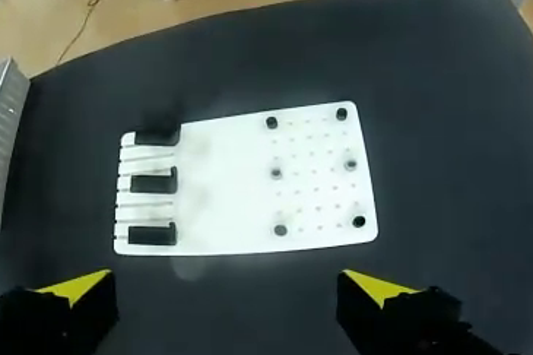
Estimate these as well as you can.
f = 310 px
Find the true width of the board.
a. 647mm
b. 319mm
c. 157mm
c

Tell me the distance from the viewpoint to the board.
a. 176mm
b. 323mm
c. 96mm
b

